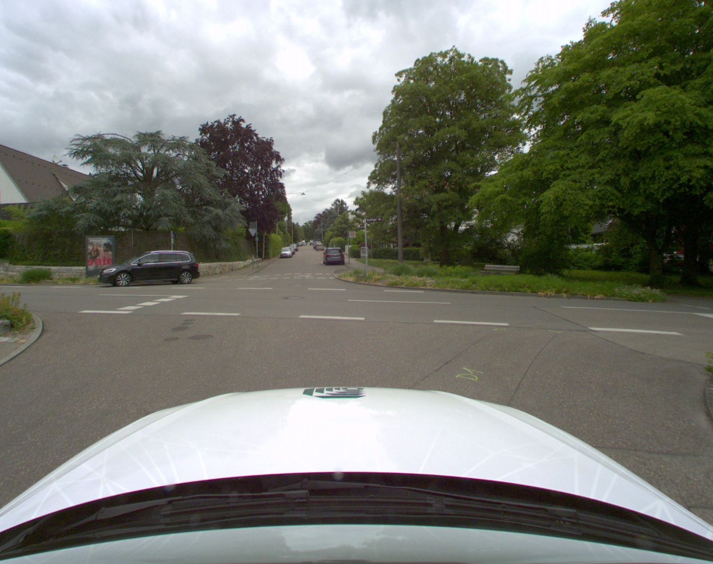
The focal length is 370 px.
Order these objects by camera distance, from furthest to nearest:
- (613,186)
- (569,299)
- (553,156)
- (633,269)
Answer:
(633,269)
(553,156)
(613,186)
(569,299)

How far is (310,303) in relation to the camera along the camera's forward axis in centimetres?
1044

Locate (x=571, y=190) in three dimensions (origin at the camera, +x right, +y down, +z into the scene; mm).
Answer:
(8279, -3580, 14873)

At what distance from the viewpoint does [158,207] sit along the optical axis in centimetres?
2252

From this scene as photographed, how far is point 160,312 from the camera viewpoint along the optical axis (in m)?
8.95

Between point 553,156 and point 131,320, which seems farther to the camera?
point 553,156

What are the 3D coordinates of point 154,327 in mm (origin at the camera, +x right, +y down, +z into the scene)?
(-4055, 883, 7218)

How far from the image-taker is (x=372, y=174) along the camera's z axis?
101 ft

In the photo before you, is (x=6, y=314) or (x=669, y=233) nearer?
(x=6, y=314)

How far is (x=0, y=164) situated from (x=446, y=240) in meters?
38.1

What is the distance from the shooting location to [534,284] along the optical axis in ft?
47.1

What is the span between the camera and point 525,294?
14100 mm

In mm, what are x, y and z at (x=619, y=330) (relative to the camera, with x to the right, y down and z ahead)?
(4885, 860, 7520)

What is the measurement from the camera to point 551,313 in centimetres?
949

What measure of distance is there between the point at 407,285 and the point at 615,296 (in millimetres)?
7231

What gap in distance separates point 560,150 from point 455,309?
11326 mm

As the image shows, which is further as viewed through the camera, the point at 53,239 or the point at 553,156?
the point at 53,239

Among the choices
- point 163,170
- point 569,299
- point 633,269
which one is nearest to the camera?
point 569,299

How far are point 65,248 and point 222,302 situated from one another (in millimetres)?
18374

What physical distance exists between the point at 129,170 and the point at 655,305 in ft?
91.9

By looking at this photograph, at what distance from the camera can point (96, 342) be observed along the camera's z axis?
6.09 meters

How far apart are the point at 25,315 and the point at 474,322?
9.71 m

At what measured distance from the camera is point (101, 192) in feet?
69.9
